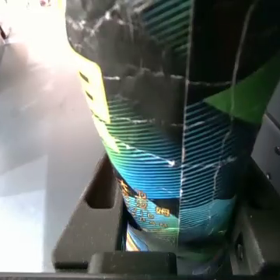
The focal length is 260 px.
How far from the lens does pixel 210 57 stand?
4.2 centimetres

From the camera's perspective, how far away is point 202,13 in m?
0.04

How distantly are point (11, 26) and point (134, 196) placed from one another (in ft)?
1.63

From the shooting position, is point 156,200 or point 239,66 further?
point 156,200

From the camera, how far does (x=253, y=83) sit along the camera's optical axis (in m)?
0.05

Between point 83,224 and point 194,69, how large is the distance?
0.186 feet

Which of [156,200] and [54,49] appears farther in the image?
[54,49]

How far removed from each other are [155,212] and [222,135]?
0.03m

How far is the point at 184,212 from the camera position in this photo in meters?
0.07

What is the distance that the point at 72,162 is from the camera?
21.4cm

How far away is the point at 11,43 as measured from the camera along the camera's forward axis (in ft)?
1.33

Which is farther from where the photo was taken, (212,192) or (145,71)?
(212,192)

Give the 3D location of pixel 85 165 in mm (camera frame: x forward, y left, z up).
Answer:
(211, 44, -21)

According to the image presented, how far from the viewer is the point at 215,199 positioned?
2.75 inches

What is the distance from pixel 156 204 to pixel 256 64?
0.147 feet

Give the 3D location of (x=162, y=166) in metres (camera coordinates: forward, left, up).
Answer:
(0.061, -0.006, -0.006)

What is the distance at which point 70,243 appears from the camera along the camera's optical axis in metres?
0.07
